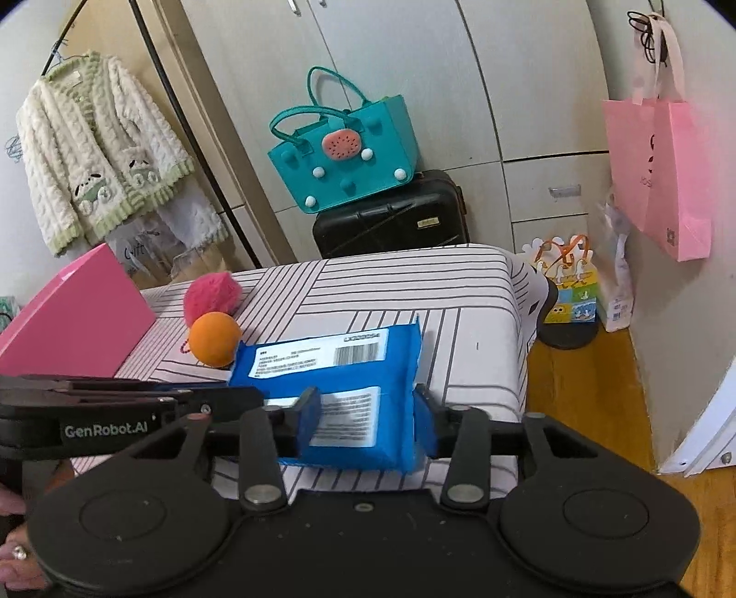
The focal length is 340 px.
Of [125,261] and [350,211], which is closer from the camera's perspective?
[350,211]

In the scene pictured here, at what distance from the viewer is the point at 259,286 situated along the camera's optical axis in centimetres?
32.3

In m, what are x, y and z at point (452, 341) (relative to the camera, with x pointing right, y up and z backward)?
(0.051, -0.013, -0.193)

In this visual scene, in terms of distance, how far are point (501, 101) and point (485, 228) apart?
1.259 feet

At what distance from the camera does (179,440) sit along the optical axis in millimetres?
78

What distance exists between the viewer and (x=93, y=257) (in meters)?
0.274

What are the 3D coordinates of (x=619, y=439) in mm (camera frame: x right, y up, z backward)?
(655, -309, -652)

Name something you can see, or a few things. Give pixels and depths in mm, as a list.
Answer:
- pack [322, 354]: 184 mm
- pink box [78, 318]: 256 mm

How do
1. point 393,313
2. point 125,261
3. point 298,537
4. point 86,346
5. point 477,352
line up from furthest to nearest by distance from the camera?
1. point 125,261
2. point 86,346
3. point 393,313
4. point 477,352
5. point 298,537

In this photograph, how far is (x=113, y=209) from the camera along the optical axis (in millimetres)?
808

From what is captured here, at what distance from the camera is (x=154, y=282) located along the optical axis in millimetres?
1411

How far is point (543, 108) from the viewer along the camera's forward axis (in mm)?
671

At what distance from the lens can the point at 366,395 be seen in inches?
5.59

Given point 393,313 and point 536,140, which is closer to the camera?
point 393,313

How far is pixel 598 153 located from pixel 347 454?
100.5 cm

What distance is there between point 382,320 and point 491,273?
0.084 m

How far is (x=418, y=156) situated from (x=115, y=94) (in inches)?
40.65

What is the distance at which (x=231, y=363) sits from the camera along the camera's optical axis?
0.242 m
